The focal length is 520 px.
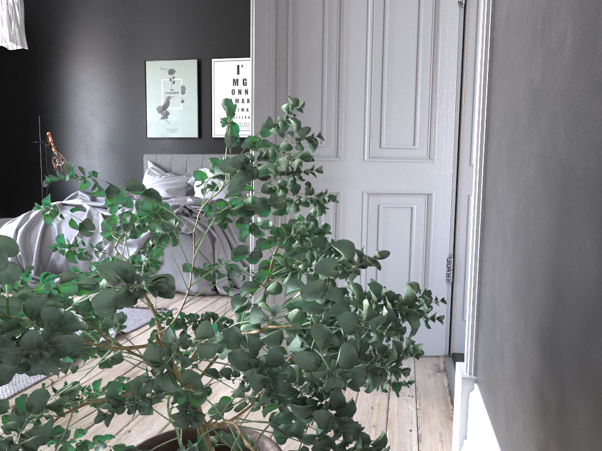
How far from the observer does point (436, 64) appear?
106 inches

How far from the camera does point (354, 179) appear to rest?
273cm

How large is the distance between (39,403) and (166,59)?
719 cm

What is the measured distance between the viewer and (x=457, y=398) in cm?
173

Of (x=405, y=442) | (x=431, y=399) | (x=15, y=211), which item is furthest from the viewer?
(x=15, y=211)

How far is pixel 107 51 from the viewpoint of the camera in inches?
292

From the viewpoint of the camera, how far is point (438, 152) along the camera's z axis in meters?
2.74

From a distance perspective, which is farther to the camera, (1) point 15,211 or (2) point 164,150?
(1) point 15,211

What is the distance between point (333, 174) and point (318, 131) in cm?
24

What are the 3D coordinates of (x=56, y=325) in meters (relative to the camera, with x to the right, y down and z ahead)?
(-0.28, 0.10, 0.60)

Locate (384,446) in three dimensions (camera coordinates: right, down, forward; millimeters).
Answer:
(123, 312, 772)

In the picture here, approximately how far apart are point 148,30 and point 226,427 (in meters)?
7.10

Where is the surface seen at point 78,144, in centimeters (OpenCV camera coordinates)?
(-326, -134, 764)

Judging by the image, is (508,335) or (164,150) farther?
(164,150)

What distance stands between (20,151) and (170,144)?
2414 mm

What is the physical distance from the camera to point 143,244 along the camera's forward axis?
447 cm

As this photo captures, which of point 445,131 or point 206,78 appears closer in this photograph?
point 445,131

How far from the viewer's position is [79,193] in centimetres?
544

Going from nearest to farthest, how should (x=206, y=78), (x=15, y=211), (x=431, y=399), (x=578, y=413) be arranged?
(x=578, y=413) → (x=431, y=399) → (x=206, y=78) → (x=15, y=211)

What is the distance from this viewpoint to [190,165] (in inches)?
282

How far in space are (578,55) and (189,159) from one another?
6.73 m

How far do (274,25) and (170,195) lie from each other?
4299 millimetres

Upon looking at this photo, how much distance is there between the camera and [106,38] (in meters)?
7.39
